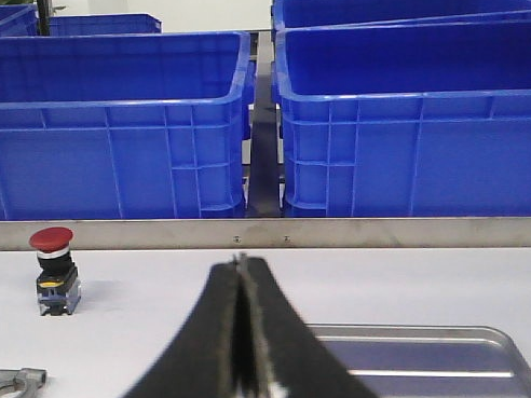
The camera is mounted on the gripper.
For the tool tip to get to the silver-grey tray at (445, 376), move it 15 centimeters right, 22 centimeters down and 22 centimeters forward.
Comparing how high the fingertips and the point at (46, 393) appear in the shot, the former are higher.
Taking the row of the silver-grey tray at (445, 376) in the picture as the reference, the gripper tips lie above it.
